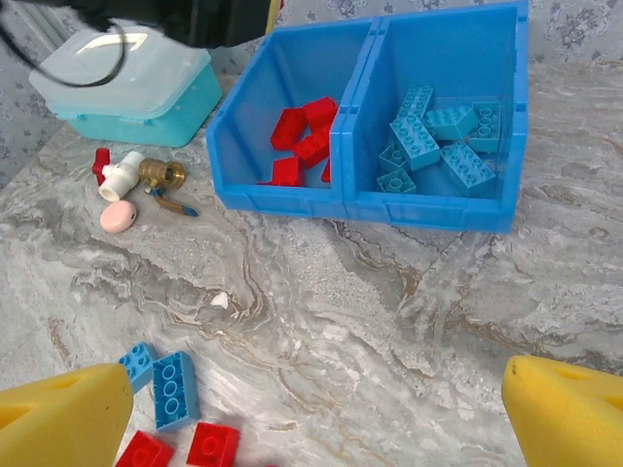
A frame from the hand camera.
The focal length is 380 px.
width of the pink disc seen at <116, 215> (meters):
0.049
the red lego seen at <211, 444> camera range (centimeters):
30.9
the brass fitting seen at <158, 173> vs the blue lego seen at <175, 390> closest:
blue lego
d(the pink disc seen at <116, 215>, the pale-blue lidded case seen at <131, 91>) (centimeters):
17.1
